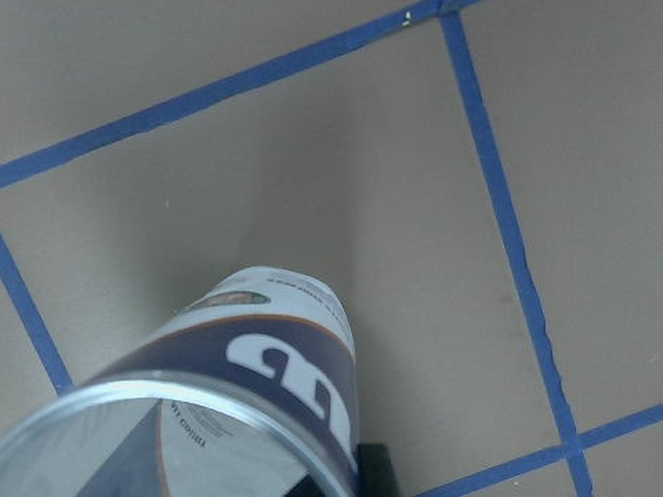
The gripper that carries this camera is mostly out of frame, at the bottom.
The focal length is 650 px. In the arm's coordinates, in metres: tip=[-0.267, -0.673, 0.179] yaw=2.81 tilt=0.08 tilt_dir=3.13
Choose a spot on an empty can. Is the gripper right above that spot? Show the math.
Empty can: pixel (265, 372)
Spot straight below the gripper: (349, 482)
Gap right in the image ~ -0.020 m
Gap up in the image ~ 0.030 m
Image right, in the arm's axes = (cos(yaw), sin(yaw)) = (cos(2.81), sin(2.81)) = (-0.946, 0.326)
Image up, in the arm's axes = (-sin(yaw), cos(yaw)) = (-0.326, -0.946)
Move = gap right * image right + gap up * image up = -0.020 * (-0.946, 0.326) + 0.030 * (-0.326, -0.946) = (0.009, -0.035) m
New position = tip + move = (-0.267, -0.673) + (0.009, -0.035) = (-0.258, -0.708) m
Distance to move = sqrt(0.009**2 + (-0.035)**2) = 0.036 m
Lined up (within 0.02 m)? 0.036 >= 0.02, so no
